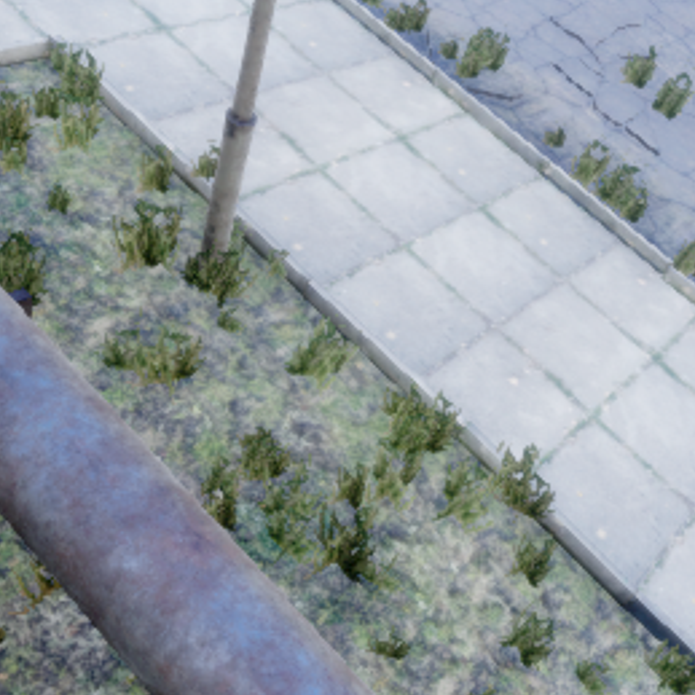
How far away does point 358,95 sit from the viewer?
7994mm

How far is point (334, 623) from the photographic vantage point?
4.70m

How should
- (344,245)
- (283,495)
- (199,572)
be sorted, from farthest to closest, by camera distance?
(344,245)
(283,495)
(199,572)

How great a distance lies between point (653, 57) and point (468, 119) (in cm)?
281

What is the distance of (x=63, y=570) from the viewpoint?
3.47m

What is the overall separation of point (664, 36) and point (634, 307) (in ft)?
18.4

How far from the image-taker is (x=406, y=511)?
17.3ft

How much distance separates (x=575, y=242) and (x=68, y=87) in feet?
13.9

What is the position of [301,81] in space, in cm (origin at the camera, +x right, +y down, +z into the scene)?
(-35, -240, 789)

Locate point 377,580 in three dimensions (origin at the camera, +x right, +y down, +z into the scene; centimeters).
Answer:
(20, 131, 485)

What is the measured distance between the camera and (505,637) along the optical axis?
470cm

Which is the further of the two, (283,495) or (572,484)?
(572,484)

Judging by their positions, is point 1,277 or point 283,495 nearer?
point 283,495

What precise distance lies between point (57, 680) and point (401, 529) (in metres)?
1.95

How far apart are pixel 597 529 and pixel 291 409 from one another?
7.05ft

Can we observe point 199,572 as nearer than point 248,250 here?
Yes

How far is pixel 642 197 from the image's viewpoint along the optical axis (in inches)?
302

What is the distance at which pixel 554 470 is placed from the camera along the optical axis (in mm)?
5732

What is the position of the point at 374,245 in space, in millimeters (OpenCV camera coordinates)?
(256, -798, 6730)

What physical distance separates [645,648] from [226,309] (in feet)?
11.3

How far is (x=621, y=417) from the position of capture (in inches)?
245

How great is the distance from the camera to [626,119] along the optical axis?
9055 mm

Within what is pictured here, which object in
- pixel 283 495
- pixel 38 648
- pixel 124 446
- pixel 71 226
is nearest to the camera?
pixel 124 446
